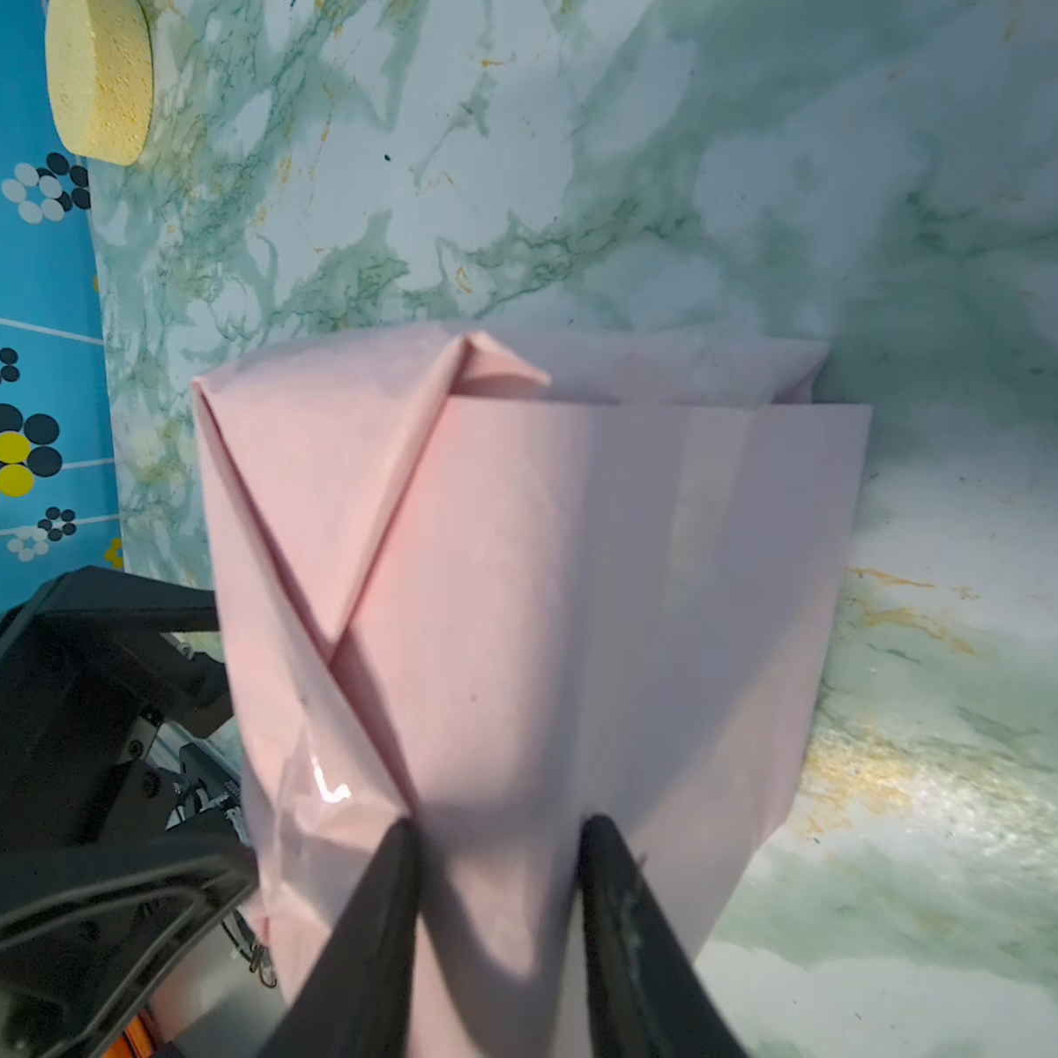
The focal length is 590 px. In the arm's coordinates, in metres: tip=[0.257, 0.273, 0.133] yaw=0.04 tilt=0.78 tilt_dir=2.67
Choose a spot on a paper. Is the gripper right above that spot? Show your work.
Paper: at (532, 531)
Spot straight below the gripper: (490, 850)
Offset right in the picture ≈ 0.012 m
Offset up in the picture ≈ 0.050 m
Picture right, in the arm's axes = (cos(yaw), sin(yaw)) = (cos(0.04), sin(0.04)) = (0.999, 0.040)
Picture up, in the arm's axes = (-sin(yaw), cos(yaw)) = (-0.040, 0.999)
Move = offset right · picture right + offset up · picture up = 0.012 · (0.999, 0.040) + 0.050 · (-0.040, 0.999) = (0.010, 0.050) m
New position = tip + move = (0.257, 0.273) + (0.010, 0.050) = (0.267, 0.323) m
Distance to move = √(0.010² + 0.050²) = 0.051 m
Lined up (within 0.02 m)? 0.051 ≥ 0.02, so no
